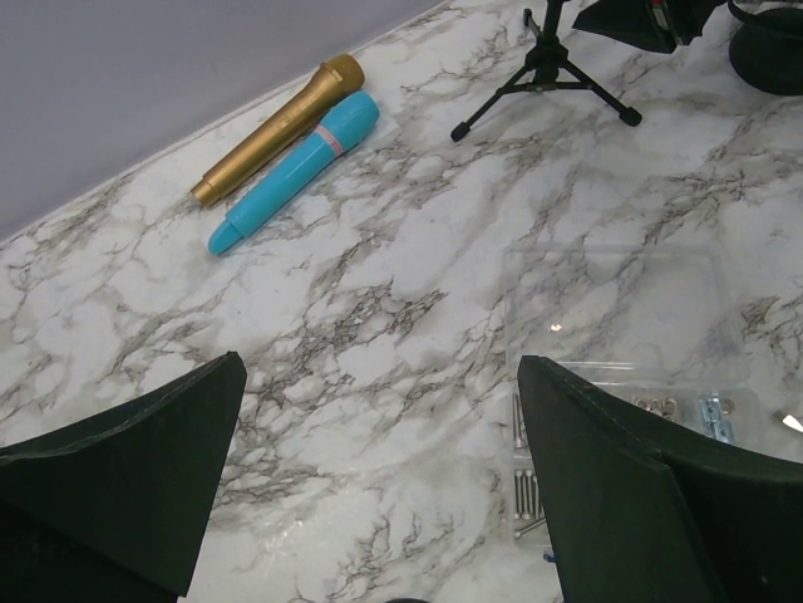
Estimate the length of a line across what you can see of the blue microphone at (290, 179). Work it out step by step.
True span ≈ 23.4 cm
Endpoints: (217, 254), (372, 98)
Apparent span = √((372 - 217)² + (254 - 98)²) = 220 px
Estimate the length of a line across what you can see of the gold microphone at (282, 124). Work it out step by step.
True span ≈ 23.1 cm
Endpoints: (196, 198), (357, 62)
Apparent span = √((357 - 196)² + (198 - 62)²) = 211 px
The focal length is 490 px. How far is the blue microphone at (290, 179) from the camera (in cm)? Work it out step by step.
Depth = focal length × true span / apparent span = 490 × 23.4 / 220 = 52.1 cm
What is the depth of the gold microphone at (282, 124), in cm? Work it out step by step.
Depth = focal length × true span / apparent span = 490 × 23.1 / 211 = 53.6 cm
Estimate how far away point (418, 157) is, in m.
0.542
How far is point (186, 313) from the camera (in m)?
0.509
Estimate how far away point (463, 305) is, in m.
0.483
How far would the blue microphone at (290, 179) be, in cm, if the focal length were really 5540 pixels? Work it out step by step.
Depth = focal length × true span / apparent span = 5540 × 23.4 / 220 = 589.3 cm
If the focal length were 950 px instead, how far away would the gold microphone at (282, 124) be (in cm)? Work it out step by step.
Depth = focal length × true span / apparent span = 950 × 23.1 / 211 = 104.0 cm
